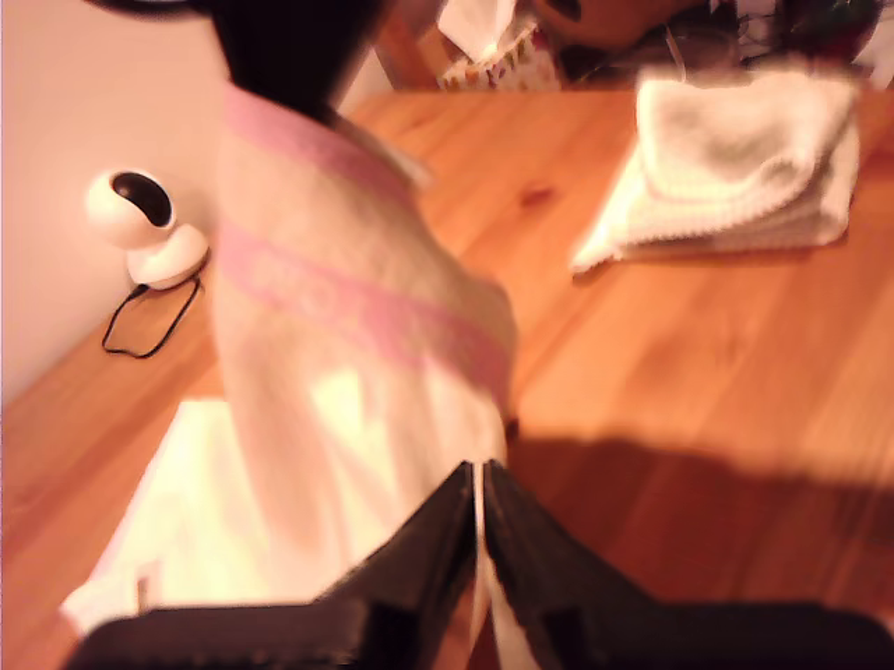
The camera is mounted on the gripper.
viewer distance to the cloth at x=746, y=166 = 37.4 cm
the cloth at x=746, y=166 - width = 14.8 cm
